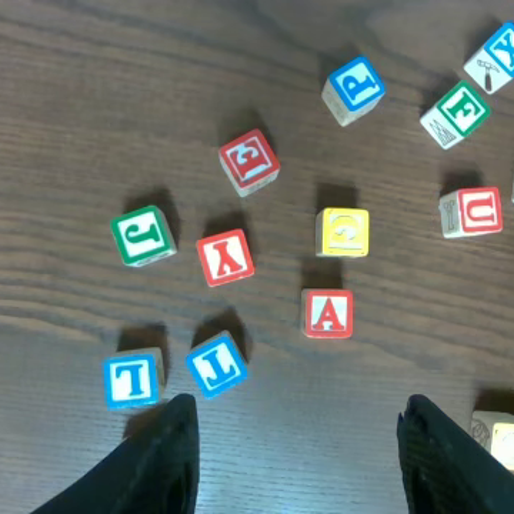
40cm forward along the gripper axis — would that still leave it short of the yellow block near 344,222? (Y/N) N.
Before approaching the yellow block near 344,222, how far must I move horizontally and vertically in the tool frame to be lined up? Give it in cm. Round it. Right by 3cm, down by 4cm.
